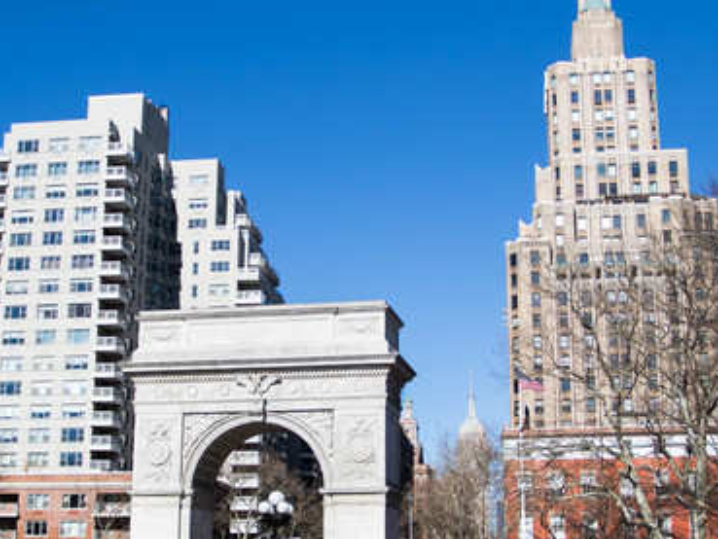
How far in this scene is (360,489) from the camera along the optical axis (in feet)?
127

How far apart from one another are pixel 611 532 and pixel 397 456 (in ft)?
62.8

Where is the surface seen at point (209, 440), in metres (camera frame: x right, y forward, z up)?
(-5.47, 40.12, -6.26)

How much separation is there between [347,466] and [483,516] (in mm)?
31467

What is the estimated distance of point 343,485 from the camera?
3897 cm

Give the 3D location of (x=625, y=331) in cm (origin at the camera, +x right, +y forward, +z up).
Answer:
(912, 3789, -215)

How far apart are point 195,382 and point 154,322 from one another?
340cm

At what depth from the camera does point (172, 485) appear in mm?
39970

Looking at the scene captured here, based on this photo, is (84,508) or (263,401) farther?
(84,508)

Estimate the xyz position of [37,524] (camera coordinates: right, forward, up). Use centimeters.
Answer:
(-2254, 7677, -1790)

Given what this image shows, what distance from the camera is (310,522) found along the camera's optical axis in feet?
215

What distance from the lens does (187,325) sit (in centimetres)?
4218

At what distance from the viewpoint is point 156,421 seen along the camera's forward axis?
134ft

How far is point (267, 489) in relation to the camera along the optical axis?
62.1 metres

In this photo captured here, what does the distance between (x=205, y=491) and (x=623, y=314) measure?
55.4 feet

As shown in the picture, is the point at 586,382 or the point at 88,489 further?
the point at 88,489

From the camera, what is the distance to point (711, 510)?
34.2 metres

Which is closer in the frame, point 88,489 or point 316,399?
point 316,399

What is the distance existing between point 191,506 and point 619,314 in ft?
62.2

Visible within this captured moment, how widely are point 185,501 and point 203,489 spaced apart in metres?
1.28

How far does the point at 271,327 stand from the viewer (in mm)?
41230
